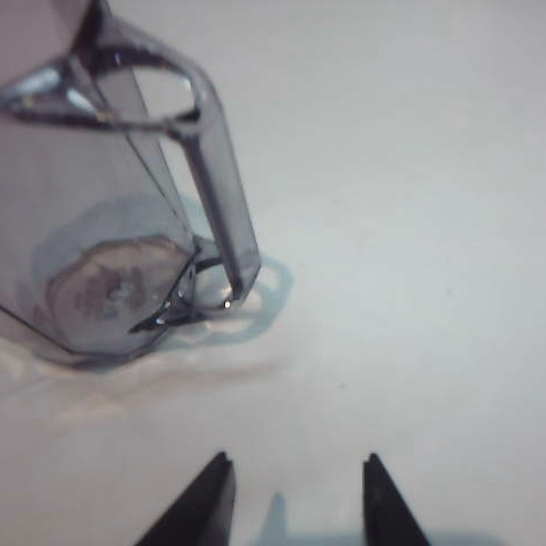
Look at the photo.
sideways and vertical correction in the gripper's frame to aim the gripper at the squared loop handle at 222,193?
2.4 centimeters to the left / 3.0 centimeters up
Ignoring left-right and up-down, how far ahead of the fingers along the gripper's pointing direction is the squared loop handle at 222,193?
Around 6.0 centimeters
